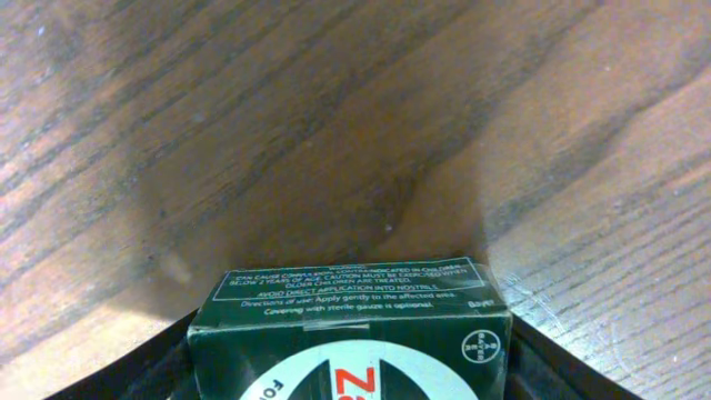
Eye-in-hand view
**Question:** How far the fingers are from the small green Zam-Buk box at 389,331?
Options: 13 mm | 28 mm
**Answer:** 28 mm

